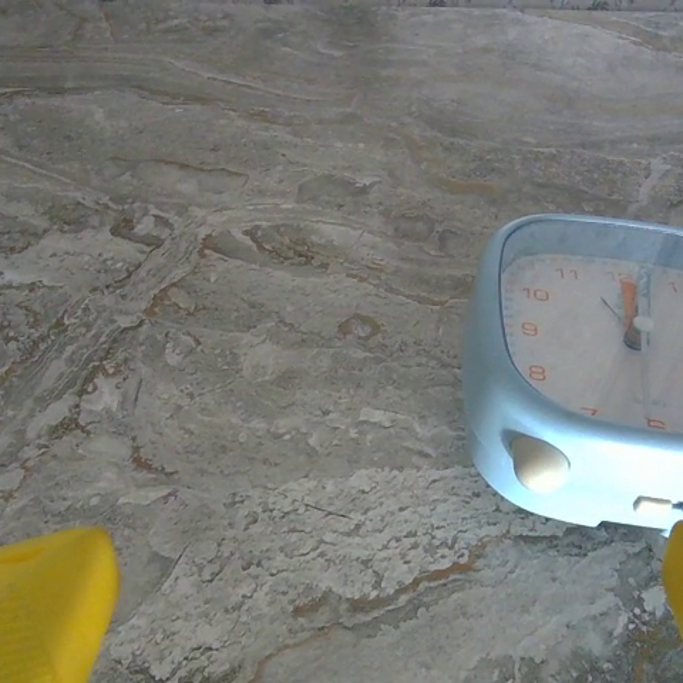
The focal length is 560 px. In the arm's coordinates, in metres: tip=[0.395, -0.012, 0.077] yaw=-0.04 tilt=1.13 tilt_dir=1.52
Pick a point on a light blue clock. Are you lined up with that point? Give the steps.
Light blue clock: at (650, 376)
Spot straight below the gripper: (389, 634)
Offset right in the picture ≈ 0.068 m
Offset up in the picture ≈ 0.051 m
Picture right, in the arm's axes = (cos(yaw), sin(yaw)) = (cos(-0.04), sin(-0.04)) = (0.999, -0.040)
Picture up, in the arm's axes = (-sin(yaw), cos(yaw)) = (0.040, 0.999)
Move = offset right × picture right + offset up × picture up = 0.068 × (0.999, -0.040) + 0.051 × (0.040, 0.999) = (0.070, 0.048) m
Goal = tip + move = (0.395, -0.012) + (0.070, 0.048) = (0.465, 0.036) m
Distance to move = √(0.070² + 0.048²) = 0.085 m
Lined up (within 0.02 m)? 0.085 ≥ 0.02, so no
